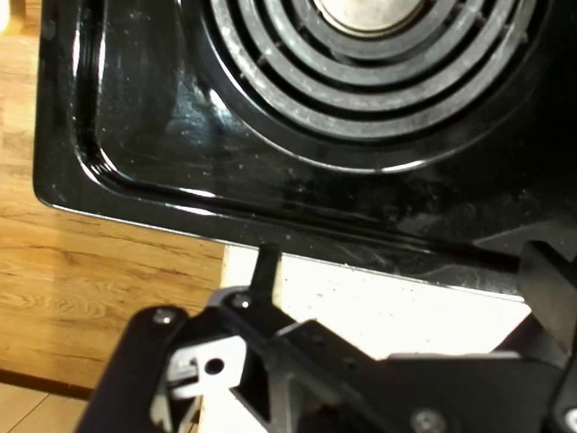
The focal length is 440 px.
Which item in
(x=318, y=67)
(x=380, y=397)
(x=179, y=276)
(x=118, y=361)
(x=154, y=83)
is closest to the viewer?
(x=380, y=397)

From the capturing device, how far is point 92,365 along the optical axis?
136.4 centimetres

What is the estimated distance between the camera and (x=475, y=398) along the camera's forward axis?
0.08 metres

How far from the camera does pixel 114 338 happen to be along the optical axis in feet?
4.39

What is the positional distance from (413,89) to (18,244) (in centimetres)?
138.7

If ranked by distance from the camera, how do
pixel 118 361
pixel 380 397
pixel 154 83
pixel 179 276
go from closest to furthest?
pixel 380 397 → pixel 118 361 → pixel 154 83 → pixel 179 276

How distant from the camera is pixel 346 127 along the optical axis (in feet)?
0.69

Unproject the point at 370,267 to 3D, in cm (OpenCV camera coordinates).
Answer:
(4.2, 2.6, 22.3)

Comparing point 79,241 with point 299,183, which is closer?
point 299,183

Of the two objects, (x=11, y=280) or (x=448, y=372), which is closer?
(x=448, y=372)

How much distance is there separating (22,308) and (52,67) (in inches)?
53.35

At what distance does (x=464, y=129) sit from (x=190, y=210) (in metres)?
0.14

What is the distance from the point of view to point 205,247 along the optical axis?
1233 millimetres

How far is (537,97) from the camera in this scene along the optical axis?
20.2cm

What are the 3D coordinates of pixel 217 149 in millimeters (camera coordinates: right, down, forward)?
(-36, -34, 230)

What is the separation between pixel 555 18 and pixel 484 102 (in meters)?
0.05

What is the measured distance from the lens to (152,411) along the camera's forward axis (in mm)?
82

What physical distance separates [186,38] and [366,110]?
9.5 cm

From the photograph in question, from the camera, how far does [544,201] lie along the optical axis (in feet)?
0.70

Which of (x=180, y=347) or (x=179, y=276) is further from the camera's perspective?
(x=179, y=276)

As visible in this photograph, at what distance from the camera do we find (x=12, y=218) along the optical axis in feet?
4.26

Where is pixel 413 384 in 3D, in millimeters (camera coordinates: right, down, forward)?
(22, 30, 77)

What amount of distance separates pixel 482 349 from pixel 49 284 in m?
1.33
